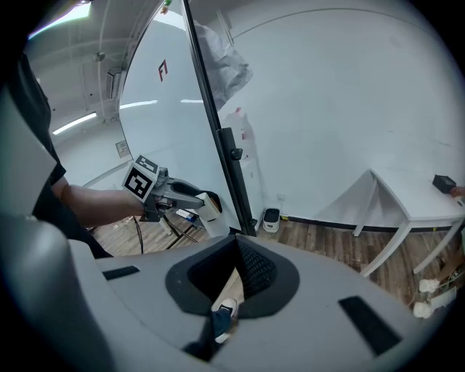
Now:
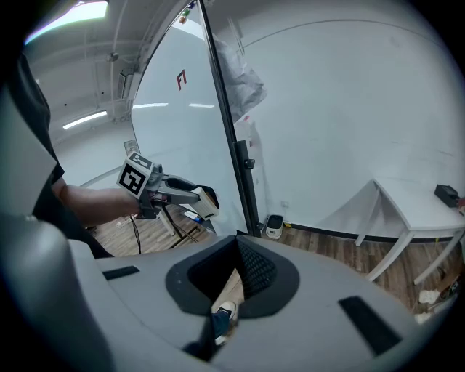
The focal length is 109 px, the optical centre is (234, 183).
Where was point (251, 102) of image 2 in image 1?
[235, 85]
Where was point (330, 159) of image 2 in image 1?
[325, 149]
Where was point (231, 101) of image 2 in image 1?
[214, 86]
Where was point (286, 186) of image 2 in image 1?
[281, 179]
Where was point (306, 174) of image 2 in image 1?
[302, 165]
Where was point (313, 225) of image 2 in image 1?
[310, 217]
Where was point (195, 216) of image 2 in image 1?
[188, 214]
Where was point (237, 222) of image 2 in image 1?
[229, 219]
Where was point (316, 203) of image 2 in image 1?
[312, 195]
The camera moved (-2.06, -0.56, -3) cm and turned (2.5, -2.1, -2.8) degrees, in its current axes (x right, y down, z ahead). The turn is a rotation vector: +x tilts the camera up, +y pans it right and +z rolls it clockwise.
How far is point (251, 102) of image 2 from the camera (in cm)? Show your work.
Same point in image 1: (235, 85)
Lens distortion: too large to triangulate
Depth ≈ 22.6 cm
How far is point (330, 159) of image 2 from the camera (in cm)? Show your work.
Same point in image 1: (325, 149)
Lens distortion: too large to triangulate
Depth ≈ 78.2 cm
